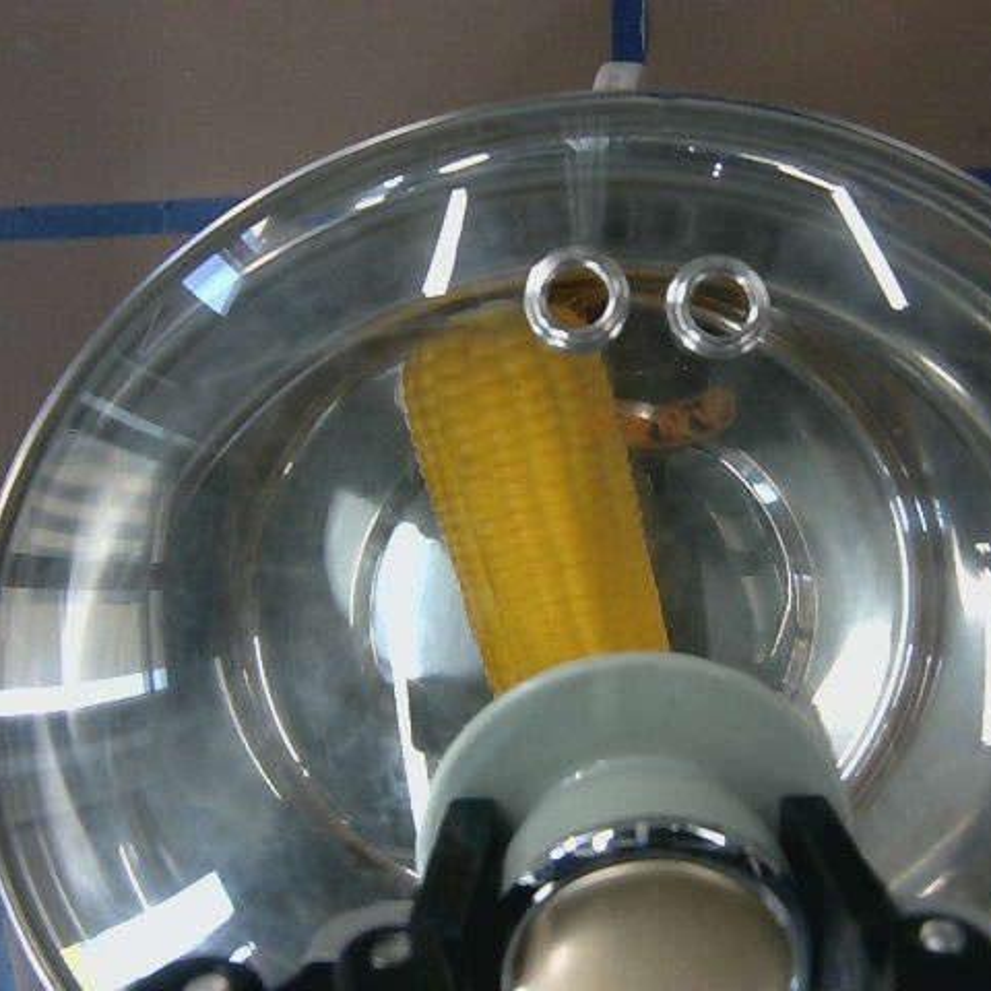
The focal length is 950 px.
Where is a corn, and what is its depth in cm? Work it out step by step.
Location: (529, 515)
Endpoints: (436, 518), (631, 466)
Apparent span = √((631 − 436)² + (518 − 466)²) = 202 px
Actual span ≈ 4.9 cm
Depth = focal length × actual span ÷ apparent span = 950 × 4.9 ÷ 202 = 23.0 cm
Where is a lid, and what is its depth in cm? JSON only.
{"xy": [930, 515], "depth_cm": 23.8}
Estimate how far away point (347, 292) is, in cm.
17.4
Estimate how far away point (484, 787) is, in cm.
14.5
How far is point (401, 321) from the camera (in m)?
0.186
